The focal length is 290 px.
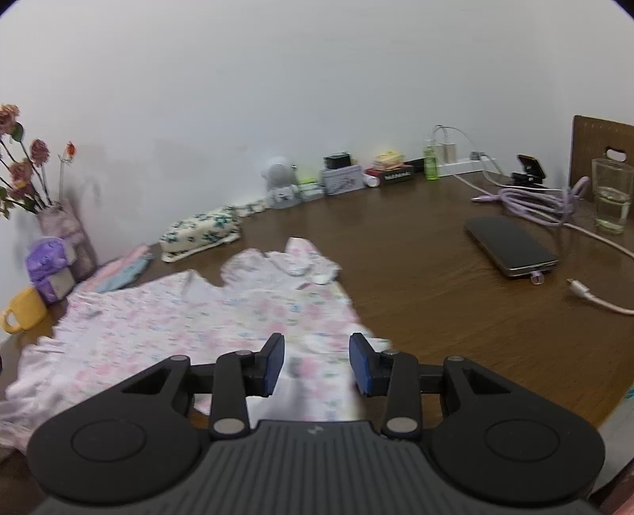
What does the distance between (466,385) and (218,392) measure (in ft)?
0.217

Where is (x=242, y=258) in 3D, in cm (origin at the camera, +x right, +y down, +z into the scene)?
(-9.4, -1.3, 36.7)

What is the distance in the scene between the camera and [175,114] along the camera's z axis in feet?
2.149

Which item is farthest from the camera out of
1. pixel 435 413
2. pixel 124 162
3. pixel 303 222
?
pixel 124 162

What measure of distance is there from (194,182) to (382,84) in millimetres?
604

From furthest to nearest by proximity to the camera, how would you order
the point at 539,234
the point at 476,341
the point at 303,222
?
the point at 303,222 → the point at 539,234 → the point at 476,341

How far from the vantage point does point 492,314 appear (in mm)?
240

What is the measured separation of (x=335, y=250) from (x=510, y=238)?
25.4cm

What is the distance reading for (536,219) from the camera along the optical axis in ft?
1.209

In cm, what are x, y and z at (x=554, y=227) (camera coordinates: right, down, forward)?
(36.3, -6.2, 34.2)

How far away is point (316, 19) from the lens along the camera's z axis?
1.993 ft

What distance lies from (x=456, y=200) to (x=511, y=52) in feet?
2.692

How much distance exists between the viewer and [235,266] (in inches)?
14.63

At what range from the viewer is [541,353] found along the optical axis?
0.183 m

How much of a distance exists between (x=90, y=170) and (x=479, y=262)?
3.194ft

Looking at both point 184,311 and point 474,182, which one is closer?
point 184,311

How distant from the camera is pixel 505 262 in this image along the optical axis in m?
0.285

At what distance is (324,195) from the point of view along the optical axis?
0.751 m

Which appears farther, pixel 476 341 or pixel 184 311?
pixel 184 311

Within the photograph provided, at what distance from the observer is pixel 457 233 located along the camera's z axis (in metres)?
0.403

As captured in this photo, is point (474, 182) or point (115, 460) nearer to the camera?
point (115, 460)

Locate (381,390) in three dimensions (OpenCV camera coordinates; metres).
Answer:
(0.022, 0.040, 0.091)

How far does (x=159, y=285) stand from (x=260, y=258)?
20.0cm
